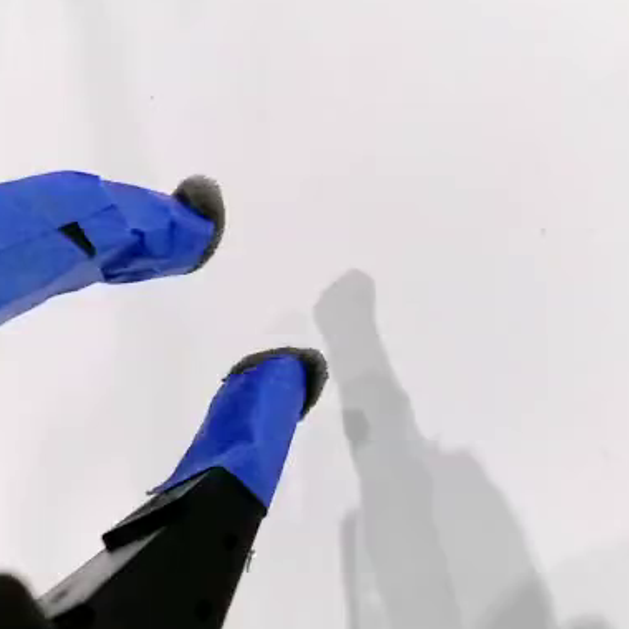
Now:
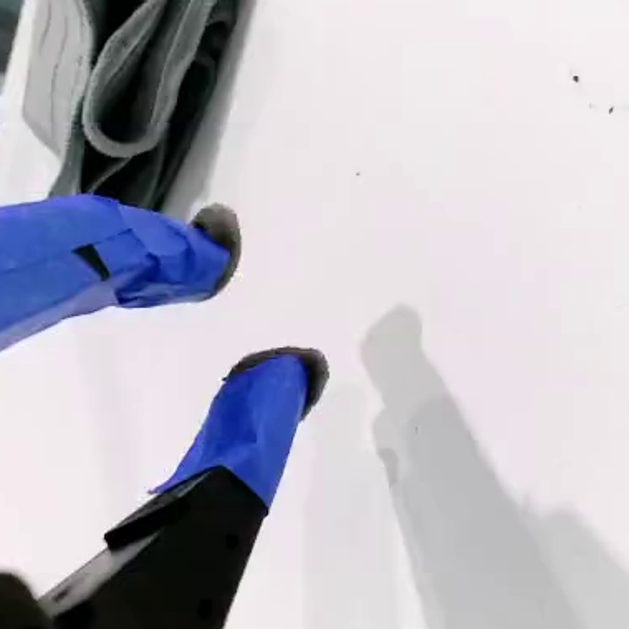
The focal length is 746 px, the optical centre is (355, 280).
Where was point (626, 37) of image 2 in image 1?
out of view
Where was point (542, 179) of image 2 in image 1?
out of view
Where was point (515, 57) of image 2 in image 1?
out of view
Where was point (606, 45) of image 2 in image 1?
out of view
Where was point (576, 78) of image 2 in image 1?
out of view
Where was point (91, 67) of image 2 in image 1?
out of view
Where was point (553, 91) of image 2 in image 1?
out of view
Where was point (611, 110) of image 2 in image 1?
out of view
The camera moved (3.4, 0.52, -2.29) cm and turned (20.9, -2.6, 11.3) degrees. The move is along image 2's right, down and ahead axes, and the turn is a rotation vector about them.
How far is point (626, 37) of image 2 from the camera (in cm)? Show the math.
Match in image 1: out of view, so can't triangulate
Estimated depth ≈ 12.1 cm
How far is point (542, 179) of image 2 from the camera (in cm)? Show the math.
Match in image 1: out of view, so can't triangulate
Estimated depth ≈ 13.2 cm
